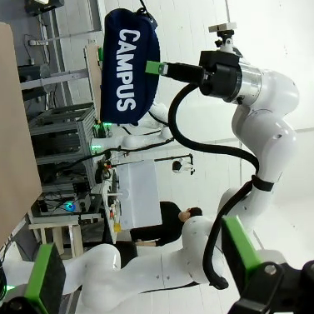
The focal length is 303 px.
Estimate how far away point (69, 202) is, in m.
2.739
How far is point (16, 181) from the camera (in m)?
0.861
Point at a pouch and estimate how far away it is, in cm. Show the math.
Location: (128, 71)
Opposite edges: (128, 124), (133, 11)
Span in pixels = √((133 − 128)² + (124 − 11)²) = 113 px
Real span ≈ 20.1 cm
Distance from the camera = focal length × real span / span in pixels = 303 × 20.1 / 113 = 53.9 cm
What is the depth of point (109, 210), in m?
2.477
